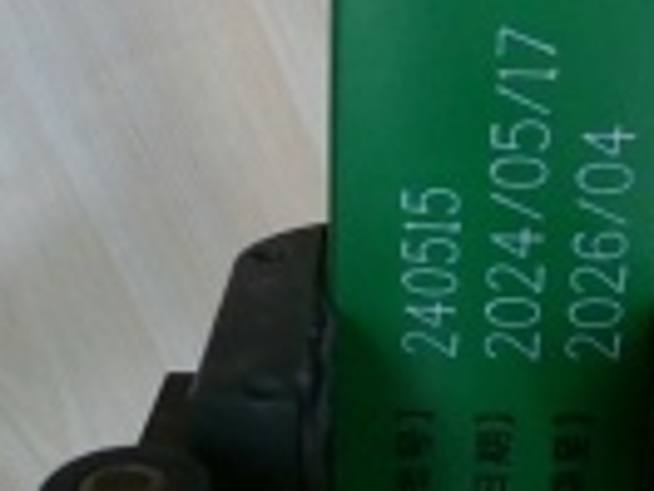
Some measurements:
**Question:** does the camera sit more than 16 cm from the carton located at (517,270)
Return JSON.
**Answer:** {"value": false}

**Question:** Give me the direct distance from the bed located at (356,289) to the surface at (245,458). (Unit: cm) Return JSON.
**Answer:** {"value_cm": null}

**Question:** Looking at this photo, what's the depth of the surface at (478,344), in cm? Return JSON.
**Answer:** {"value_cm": 8.8}

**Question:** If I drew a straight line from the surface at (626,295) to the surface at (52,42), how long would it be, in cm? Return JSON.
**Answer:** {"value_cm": 30.4}

